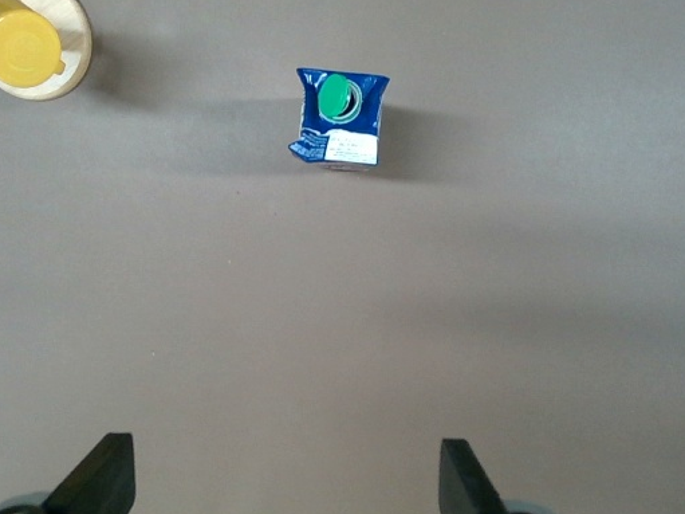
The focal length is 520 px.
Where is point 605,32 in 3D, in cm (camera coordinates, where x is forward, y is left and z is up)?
(56.7, -27.9, 23.8)

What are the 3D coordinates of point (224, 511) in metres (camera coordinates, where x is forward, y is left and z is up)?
(0.668, 0.156, -0.336)

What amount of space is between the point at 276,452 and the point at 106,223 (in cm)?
35.3

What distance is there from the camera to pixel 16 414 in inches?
25.49

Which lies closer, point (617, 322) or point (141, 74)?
point (141, 74)

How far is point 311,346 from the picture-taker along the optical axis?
629 millimetres

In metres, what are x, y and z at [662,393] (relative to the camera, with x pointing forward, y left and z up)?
(0.635, -0.387, -0.165)

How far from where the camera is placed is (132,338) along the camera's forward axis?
629 mm

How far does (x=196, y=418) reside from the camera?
646 mm

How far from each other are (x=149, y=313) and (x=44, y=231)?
0.518 ft

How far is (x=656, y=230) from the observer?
1.976ft

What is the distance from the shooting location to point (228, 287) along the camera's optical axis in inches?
24.31

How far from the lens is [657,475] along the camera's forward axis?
0.652 meters

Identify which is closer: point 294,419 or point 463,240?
point 463,240

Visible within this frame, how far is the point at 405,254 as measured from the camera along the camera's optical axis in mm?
609

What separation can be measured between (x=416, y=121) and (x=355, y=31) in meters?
0.116

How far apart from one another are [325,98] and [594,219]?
37.5cm

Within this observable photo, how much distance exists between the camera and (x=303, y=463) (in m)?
0.655

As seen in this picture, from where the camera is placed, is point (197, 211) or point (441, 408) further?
point (441, 408)

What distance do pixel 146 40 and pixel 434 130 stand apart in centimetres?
33.5

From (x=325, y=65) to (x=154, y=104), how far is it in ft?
0.645
